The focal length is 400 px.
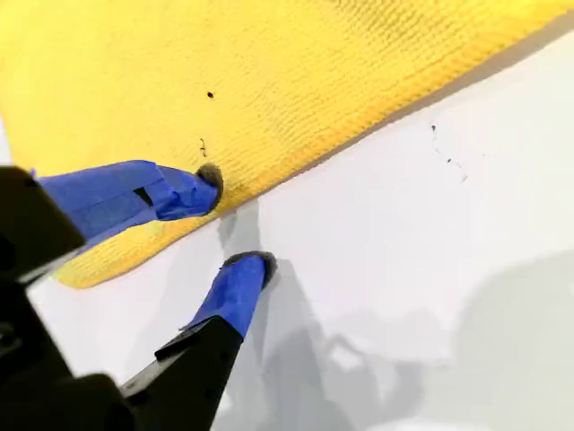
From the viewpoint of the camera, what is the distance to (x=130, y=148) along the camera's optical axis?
195mm

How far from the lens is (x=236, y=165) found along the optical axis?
0.155 meters

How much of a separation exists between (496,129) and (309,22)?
6.8cm

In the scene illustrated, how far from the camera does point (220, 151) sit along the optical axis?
0.160m

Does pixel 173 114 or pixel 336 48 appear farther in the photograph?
pixel 173 114

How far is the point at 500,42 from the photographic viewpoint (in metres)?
0.101

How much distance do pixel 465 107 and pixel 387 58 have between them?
0.027 meters

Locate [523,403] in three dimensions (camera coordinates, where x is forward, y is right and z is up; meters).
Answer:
(0.107, 0.062, -0.050)

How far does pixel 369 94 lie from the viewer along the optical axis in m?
0.122

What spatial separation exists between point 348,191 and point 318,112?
28mm

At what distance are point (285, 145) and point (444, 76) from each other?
5.5cm

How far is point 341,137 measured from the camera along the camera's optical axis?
0.130 metres

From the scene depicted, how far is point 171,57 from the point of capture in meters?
0.176

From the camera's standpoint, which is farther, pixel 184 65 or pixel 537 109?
pixel 184 65

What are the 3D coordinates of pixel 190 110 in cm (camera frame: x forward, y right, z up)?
(17.0, -4.2, 4.4)

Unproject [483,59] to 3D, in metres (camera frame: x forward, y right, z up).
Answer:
(0.104, 0.050, 0.040)

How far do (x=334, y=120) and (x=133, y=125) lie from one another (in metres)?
0.109

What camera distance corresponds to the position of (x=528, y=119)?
10.2 cm

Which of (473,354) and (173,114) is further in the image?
(173,114)

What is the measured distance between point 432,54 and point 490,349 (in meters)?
0.082

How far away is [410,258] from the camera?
0.404 feet
